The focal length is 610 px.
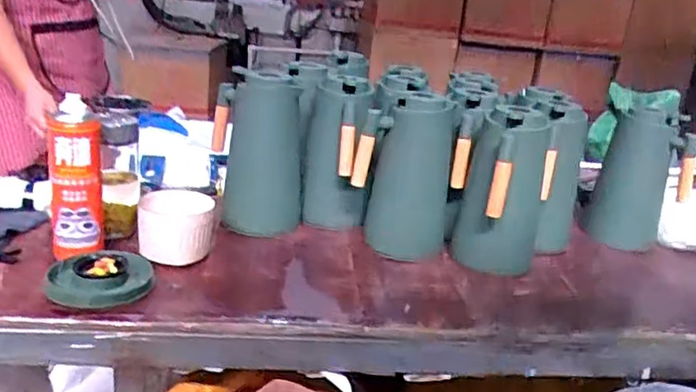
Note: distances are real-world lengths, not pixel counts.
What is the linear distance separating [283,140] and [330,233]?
191 millimetres

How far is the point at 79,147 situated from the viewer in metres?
0.809

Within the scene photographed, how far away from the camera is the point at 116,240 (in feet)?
3.035

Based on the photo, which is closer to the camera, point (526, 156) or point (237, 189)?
point (526, 156)

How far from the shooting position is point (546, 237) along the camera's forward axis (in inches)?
48.85

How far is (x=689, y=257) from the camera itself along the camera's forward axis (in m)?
1.096

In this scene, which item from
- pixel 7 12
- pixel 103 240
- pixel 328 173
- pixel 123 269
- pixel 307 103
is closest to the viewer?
pixel 123 269

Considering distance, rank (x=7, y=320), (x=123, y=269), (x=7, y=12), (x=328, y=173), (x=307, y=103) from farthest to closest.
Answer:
(x=7, y=12) → (x=328, y=173) → (x=307, y=103) → (x=123, y=269) → (x=7, y=320)

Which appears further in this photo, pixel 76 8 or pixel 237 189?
pixel 76 8

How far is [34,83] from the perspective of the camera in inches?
53.13

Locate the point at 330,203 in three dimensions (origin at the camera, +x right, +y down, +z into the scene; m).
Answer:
(-0.033, 0.015, 1.180)

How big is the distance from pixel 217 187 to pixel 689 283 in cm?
84.3

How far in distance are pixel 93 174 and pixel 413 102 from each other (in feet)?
1.616

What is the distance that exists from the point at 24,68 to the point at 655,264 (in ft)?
4.456

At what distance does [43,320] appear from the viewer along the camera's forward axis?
2.345 ft

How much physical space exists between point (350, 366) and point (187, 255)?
0.281m

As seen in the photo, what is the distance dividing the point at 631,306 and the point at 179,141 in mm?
1071

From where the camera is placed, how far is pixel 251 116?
104.8 centimetres

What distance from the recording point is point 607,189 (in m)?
1.347

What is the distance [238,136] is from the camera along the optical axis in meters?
1.102

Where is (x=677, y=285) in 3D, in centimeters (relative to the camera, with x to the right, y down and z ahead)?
(54.5, 14.8, 100.6)

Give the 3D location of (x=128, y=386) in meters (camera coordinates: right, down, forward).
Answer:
(-0.270, 0.235, 0.752)

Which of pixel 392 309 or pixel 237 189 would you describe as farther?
pixel 237 189
